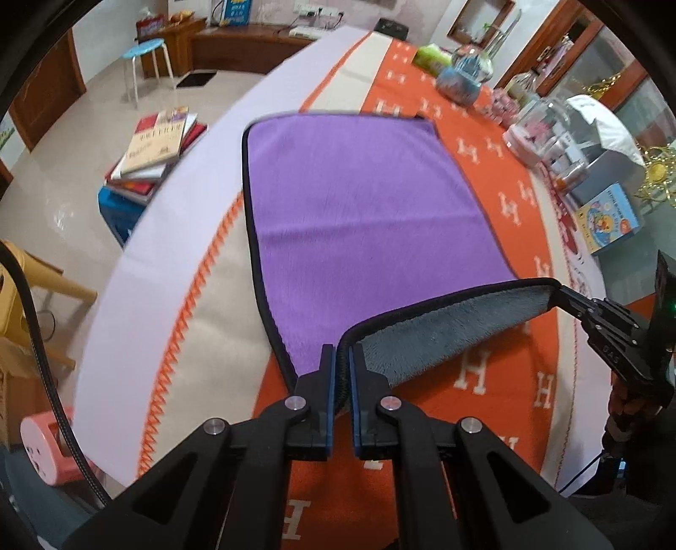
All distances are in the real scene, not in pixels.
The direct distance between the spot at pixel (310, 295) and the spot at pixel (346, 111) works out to 0.280 m.
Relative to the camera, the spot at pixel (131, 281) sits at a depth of 0.176 m.
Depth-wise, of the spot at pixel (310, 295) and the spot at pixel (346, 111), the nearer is the spot at pixel (310, 295).
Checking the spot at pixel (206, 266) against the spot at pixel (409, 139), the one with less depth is the spot at pixel (206, 266).
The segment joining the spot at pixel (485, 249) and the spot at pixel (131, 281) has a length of 0.376 m.
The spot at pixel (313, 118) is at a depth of 0.282 m.
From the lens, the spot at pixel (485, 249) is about 0.277 m away.
